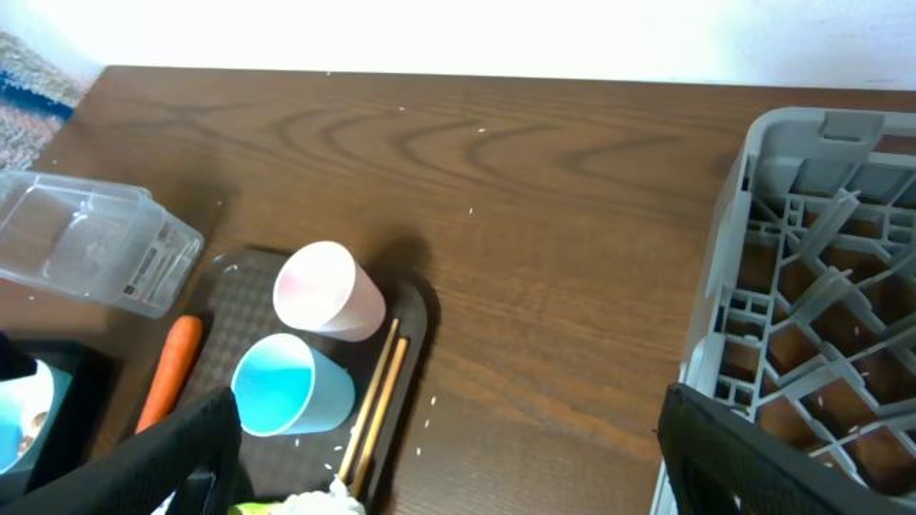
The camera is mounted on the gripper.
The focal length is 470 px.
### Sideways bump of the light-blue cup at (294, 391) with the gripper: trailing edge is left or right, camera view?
right

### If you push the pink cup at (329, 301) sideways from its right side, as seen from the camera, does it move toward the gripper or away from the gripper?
away from the gripper

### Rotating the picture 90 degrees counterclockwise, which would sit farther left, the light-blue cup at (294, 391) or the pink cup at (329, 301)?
the pink cup

